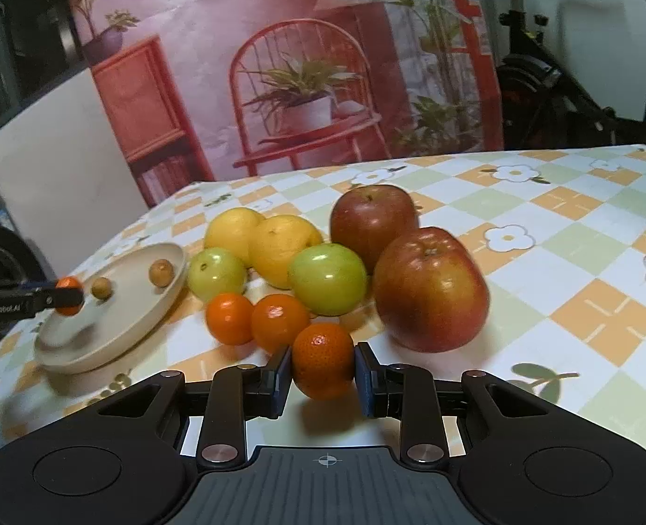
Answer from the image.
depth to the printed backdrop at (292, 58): 84.5 centimetres
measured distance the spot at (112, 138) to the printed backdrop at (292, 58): 69.8 centimetres
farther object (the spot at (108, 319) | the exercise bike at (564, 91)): the exercise bike at (564, 91)
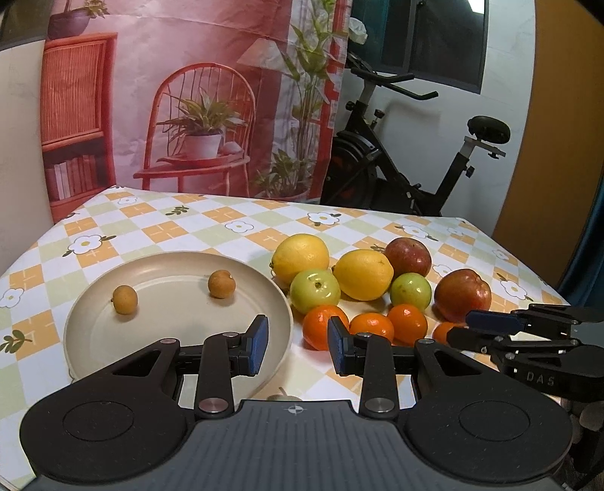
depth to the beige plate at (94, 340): 18.7 centimetres
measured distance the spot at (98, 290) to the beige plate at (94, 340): 5.6 centimetres
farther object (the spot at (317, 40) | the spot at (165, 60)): the spot at (317, 40)
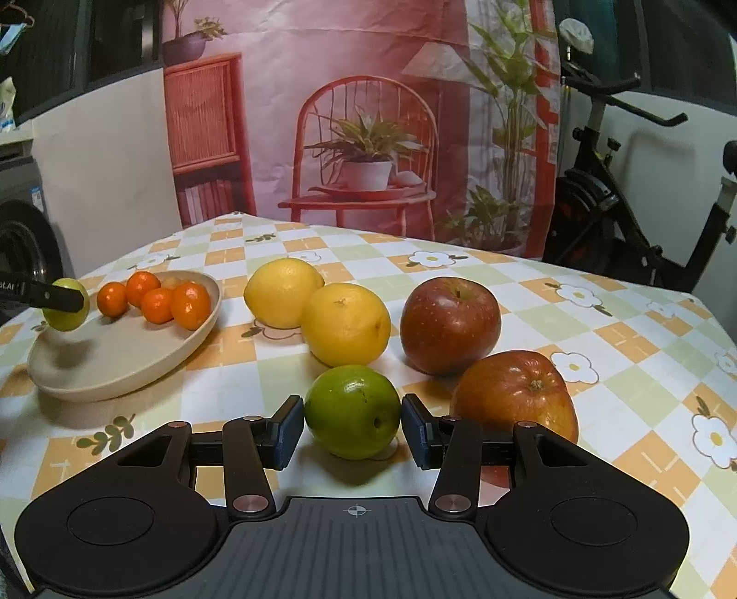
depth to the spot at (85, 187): 90.2 centimetres
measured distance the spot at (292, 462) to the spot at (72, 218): 136.6 centimetres
